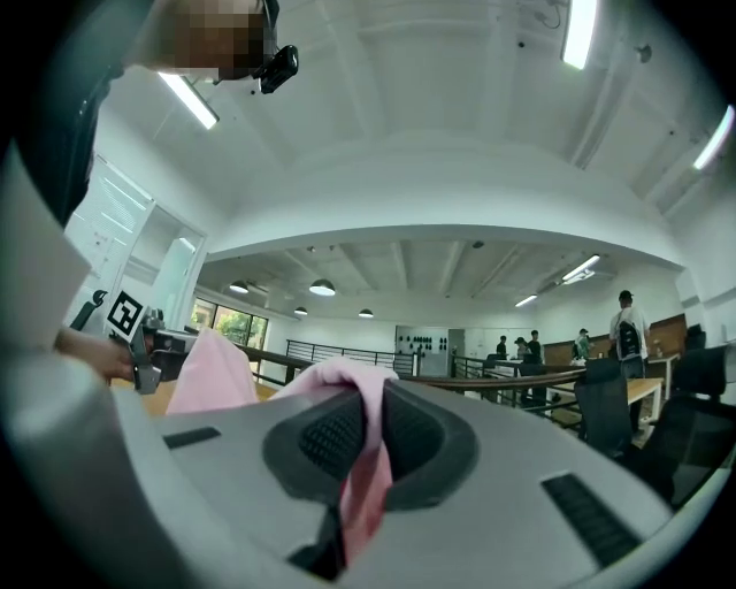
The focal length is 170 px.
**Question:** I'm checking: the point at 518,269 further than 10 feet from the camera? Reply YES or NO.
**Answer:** YES

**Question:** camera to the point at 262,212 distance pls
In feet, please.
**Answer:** 6.9 feet

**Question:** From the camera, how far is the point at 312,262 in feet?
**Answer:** 18.5 feet

